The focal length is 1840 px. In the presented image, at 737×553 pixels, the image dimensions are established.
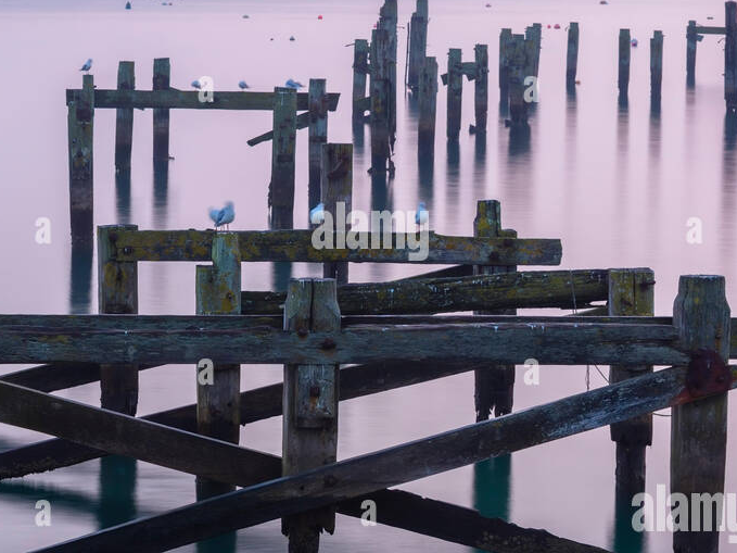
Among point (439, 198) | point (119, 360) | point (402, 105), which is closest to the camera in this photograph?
point (119, 360)

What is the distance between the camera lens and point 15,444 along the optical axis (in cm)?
1167

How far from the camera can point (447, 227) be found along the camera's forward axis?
23.0 m

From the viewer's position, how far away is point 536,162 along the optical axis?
31.9 m

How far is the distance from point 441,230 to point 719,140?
15.1 metres

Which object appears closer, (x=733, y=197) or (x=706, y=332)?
(x=706, y=332)

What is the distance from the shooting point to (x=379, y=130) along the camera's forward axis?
26.8 meters

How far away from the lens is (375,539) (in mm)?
9699

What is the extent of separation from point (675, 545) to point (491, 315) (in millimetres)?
2273

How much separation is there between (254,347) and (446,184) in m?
20.1

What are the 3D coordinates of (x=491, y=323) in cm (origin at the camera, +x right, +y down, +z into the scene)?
(59, 23, 887)

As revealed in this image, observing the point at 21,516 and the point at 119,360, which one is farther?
the point at 21,516

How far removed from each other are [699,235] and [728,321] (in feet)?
50.2

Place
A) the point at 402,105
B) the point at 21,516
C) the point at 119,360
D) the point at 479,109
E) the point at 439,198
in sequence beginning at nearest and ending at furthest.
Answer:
the point at 119,360
the point at 21,516
the point at 439,198
the point at 479,109
the point at 402,105

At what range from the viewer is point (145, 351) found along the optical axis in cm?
810

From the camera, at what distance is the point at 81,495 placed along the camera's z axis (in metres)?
10.6

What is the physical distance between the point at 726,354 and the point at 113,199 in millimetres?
17815

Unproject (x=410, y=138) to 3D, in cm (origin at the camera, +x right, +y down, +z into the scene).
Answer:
(81, -264, 3519)

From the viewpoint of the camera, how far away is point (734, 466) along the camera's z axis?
11924 millimetres

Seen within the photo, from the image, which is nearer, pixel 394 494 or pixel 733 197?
pixel 394 494

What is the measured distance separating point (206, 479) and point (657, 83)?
114 feet

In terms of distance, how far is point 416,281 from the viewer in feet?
30.8

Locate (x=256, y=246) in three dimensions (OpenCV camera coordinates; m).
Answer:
(-0.69, -0.19, 11.31)
